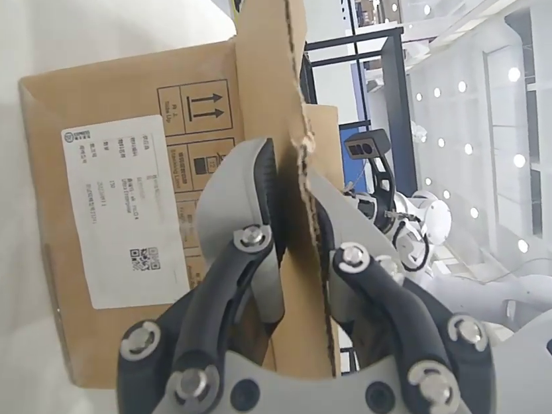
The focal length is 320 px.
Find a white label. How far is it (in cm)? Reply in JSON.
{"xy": [118, 167], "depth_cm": 21.1}
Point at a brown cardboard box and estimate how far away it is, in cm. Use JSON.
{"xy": [130, 136], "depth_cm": 20.9}
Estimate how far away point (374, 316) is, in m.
0.077
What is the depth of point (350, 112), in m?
3.174
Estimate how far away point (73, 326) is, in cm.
21.8
